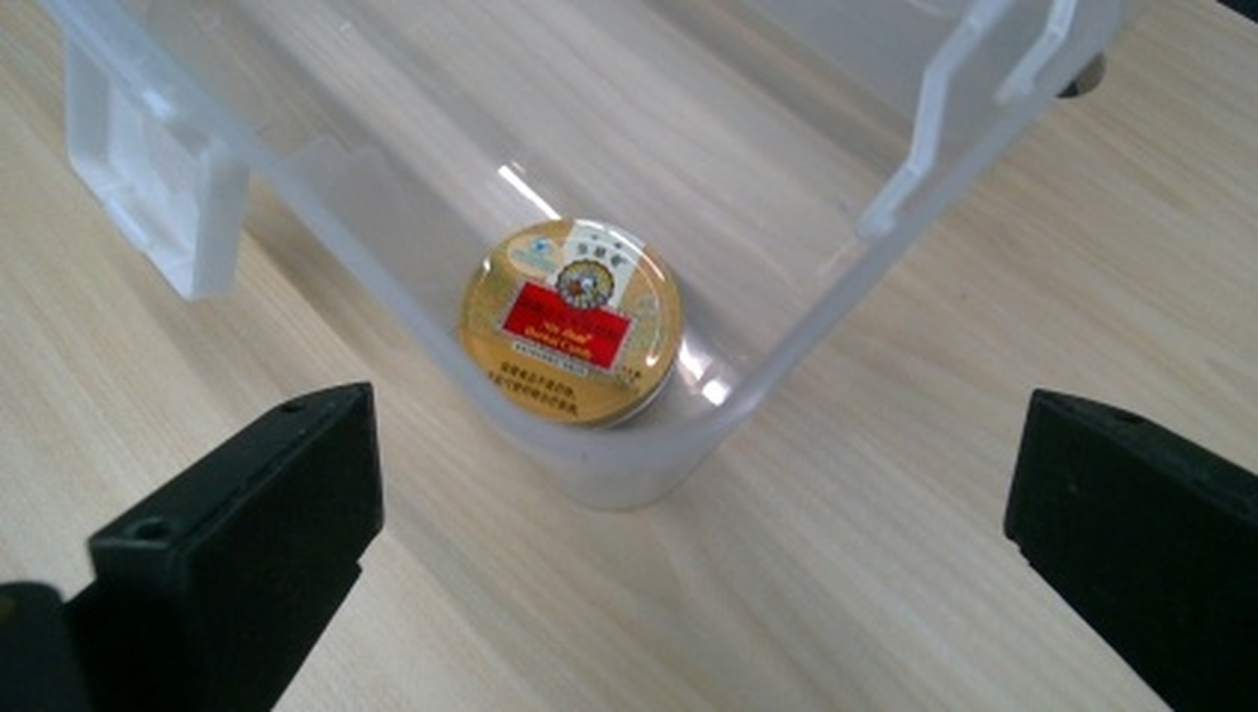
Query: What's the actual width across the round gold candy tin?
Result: 69 mm
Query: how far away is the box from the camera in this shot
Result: 261 mm
